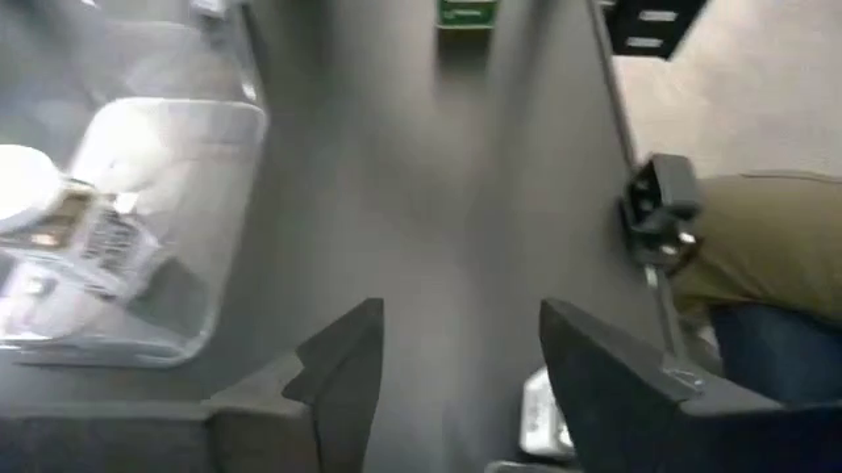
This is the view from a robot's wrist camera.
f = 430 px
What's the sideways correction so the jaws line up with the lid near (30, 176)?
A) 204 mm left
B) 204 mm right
A)
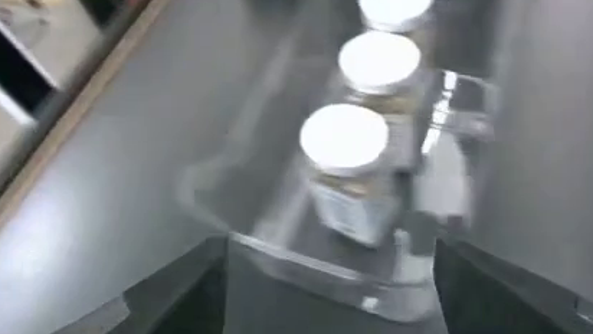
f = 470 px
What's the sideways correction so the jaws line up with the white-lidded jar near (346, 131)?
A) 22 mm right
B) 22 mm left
A)
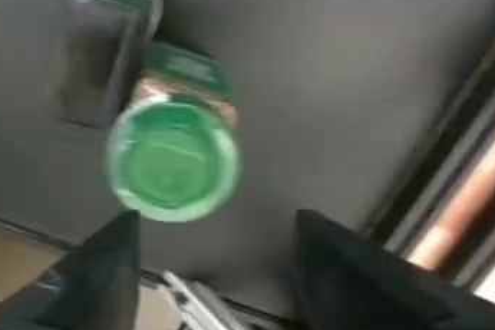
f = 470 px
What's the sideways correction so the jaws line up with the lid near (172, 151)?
14 mm left
